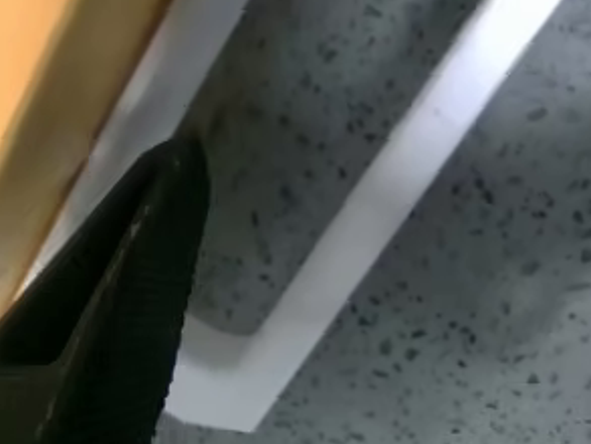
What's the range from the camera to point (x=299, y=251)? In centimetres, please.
About 17.3 cm.
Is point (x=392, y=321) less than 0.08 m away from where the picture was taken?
No
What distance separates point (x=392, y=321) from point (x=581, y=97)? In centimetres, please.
approx 7.4 cm
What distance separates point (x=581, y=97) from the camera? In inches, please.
Close to 5.6 in.
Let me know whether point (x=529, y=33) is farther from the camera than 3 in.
Yes
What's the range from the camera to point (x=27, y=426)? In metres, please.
The depth is 0.072 m.
